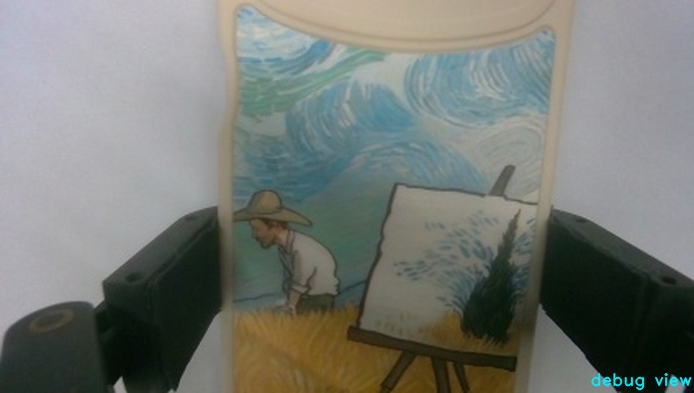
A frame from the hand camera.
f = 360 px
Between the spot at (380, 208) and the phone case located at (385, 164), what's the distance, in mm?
9 mm.
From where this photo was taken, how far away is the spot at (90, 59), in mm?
100 mm.
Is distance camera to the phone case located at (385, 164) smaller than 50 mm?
No.
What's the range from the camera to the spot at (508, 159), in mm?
73 mm.
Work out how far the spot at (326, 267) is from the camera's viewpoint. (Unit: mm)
74 mm.
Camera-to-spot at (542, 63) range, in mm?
72 mm.
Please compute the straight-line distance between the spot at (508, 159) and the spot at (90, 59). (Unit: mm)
113 mm.
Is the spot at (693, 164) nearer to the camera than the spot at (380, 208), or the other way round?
The spot at (380, 208).
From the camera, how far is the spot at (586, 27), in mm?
93 mm.
